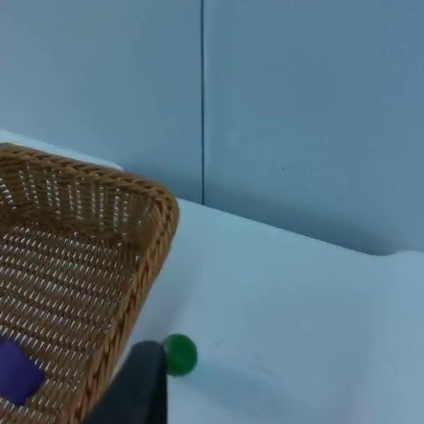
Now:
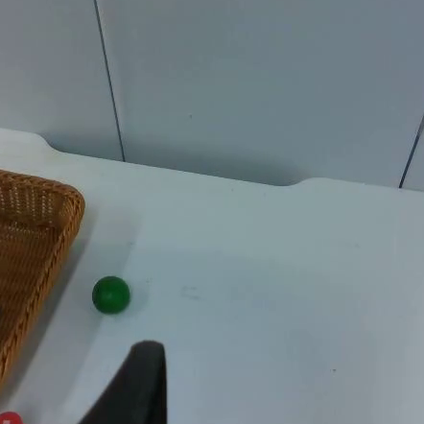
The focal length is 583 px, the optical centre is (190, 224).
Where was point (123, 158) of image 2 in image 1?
[202, 202]
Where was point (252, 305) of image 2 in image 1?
[329, 389]
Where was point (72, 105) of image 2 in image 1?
[159, 140]
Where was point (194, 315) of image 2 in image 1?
[262, 390]
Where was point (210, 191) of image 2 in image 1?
[293, 250]
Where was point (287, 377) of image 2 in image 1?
out of view
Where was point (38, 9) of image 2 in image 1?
[142, 42]
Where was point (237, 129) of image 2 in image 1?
[331, 188]
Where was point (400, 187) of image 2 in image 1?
out of view
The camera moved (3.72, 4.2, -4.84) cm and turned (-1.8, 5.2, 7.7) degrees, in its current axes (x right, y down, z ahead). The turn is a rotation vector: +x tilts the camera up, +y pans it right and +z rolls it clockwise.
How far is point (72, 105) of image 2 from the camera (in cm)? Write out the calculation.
In image 1: (159, 140)
Lens distortion: small
With the camera's turn undone = (159, 140) rotated by (1.8, -5.2, -7.7) degrees = (93, 129)
Disparity in y = 129 − 105 = 24 px
Pixels from centre = 129 − 224 = -95 px
Depth = (focal length × move down − pixels from centre × move ahead) / disparity = (583 × 4.2 − (-95) × (-4.84)) / 24 = (2448.6 − 459.8) / 24 = 1988.8 / 24 = 82.9 cm
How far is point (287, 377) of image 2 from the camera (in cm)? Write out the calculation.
In image 1: out of view, so can't triangulate
Estimated depth ≈ 63.2 cm
